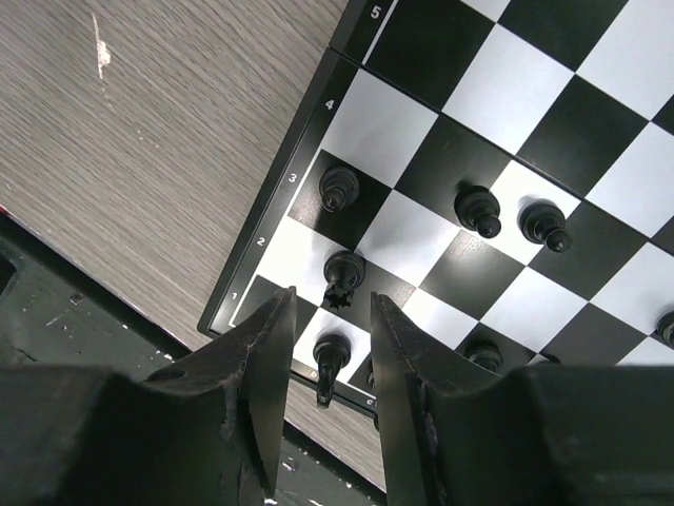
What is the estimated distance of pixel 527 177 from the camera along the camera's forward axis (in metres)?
0.151

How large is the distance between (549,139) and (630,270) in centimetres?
6.4

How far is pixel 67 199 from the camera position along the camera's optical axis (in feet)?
0.645

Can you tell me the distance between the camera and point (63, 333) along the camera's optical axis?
0.231 metres

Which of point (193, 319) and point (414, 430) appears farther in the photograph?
point (193, 319)

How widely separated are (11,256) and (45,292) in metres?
0.025

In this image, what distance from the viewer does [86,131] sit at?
0.594 feet

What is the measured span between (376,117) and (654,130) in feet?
0.312

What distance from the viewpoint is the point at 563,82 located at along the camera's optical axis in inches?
5.39

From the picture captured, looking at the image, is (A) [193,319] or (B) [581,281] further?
(A) [193,319]

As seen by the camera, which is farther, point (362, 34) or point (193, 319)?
point (193, 319)

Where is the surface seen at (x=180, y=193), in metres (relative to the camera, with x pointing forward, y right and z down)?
(0.188, -0.072, -0.027)

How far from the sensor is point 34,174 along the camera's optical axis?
19.3 cm

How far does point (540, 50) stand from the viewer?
0.439 feet

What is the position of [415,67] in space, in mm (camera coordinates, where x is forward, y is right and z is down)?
(141, 26, -63)

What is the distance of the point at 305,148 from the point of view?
15.7cm

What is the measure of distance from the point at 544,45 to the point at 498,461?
13.8cm

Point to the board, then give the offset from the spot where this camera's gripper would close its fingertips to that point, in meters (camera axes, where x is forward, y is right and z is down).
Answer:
[496, 100], offset (-0.008, 0.057, -0.070)
